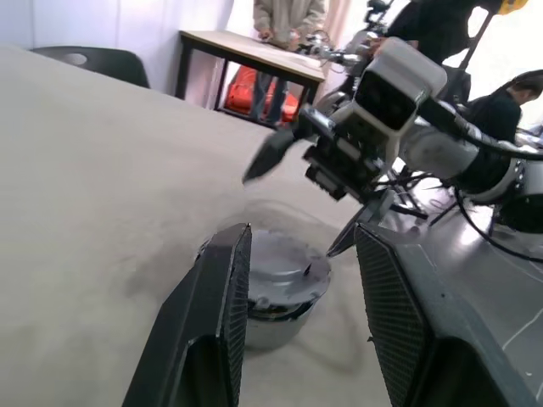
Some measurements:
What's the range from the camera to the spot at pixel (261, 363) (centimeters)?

20.4

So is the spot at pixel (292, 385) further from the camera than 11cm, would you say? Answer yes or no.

Yes

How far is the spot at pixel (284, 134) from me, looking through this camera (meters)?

0.248

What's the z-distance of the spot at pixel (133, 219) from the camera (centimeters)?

29.7

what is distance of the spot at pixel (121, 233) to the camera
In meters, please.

0.276

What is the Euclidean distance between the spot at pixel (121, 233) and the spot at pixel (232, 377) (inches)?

9.5

